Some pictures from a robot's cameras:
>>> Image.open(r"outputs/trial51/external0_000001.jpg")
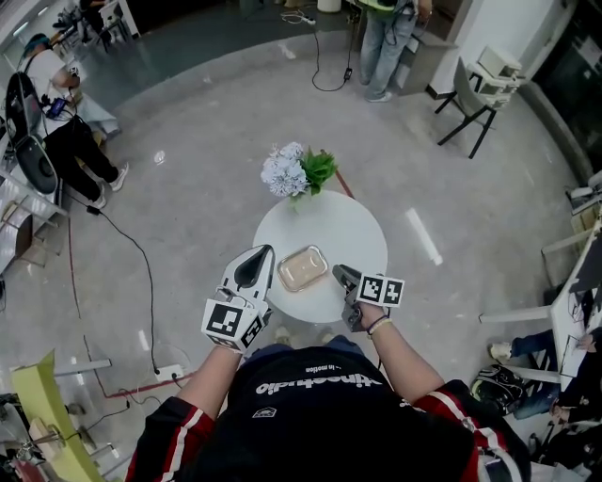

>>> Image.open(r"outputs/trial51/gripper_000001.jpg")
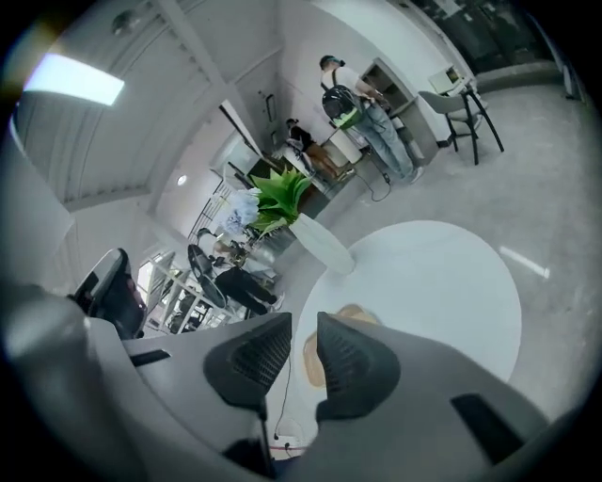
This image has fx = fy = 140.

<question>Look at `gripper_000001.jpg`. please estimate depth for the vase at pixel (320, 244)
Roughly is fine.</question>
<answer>That's 340 mm.</answer>
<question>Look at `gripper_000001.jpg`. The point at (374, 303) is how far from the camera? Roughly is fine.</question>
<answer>283 mm or so.</answer>
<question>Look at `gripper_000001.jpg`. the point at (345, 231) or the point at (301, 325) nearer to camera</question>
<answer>Going with the point at (301, 325).</answer>
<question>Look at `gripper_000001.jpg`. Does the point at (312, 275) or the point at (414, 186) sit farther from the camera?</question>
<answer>My answer is the point at (312, 275).</answer>
